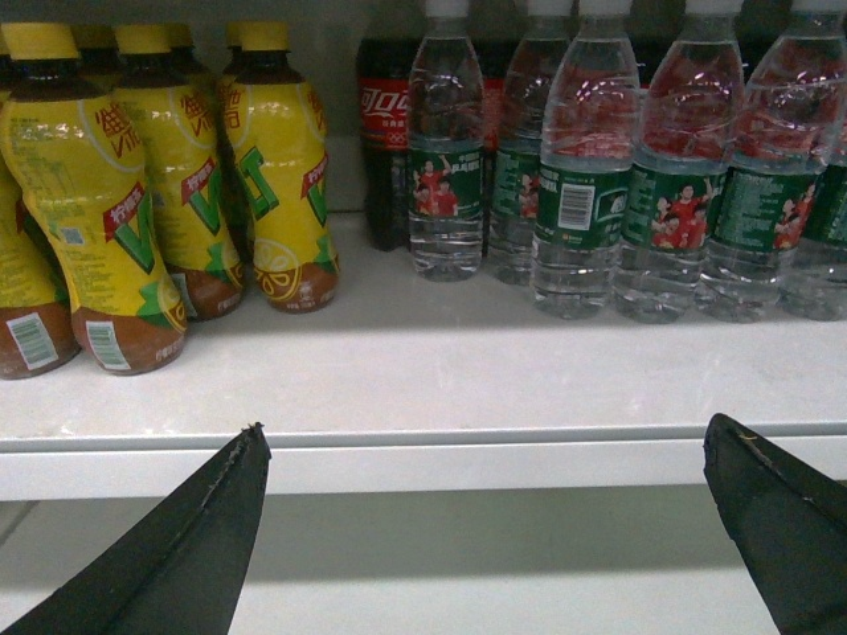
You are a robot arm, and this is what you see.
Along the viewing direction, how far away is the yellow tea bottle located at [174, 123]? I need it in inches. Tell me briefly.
13.3 inches from the camera.
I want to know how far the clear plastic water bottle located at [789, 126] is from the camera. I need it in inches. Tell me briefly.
13.2 inches.
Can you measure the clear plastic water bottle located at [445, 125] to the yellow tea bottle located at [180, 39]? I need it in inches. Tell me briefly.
approx 7.4 inches
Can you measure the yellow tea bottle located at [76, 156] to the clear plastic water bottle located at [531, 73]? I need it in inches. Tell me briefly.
Approximately 11.7 inches.
